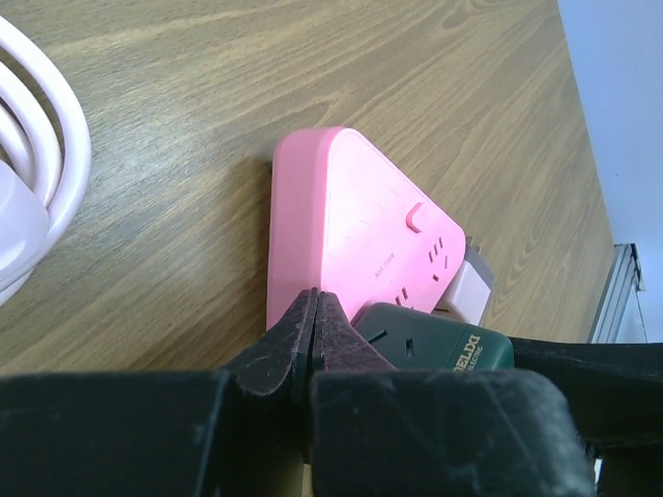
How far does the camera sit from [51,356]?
0.13 m

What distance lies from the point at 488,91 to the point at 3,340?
35.8cm

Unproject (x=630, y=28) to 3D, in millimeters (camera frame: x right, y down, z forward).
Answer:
(347, -265, 470)

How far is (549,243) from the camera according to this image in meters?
0.42

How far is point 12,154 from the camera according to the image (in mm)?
119

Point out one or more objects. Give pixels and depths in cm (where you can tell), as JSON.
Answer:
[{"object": "white adapter", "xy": [471, 285], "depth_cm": 25.3}, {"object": "coiled white cable", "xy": [41, 176]}]

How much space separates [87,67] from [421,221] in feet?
0.49

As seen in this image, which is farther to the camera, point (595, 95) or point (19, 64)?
point (595, 95)

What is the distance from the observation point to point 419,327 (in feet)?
0.51

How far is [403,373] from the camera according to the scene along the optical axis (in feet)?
0.11

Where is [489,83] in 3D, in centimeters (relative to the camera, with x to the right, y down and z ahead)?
(13.2, -14.6, 34.3)

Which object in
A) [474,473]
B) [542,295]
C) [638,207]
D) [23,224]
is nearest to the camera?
[474,473]

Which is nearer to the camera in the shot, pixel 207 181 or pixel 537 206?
pixel 207 181

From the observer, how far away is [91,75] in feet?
0.46

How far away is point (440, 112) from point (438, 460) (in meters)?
0.29

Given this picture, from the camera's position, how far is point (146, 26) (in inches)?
5.98

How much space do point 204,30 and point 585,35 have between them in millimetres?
524

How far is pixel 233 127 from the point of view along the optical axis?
0.18 m
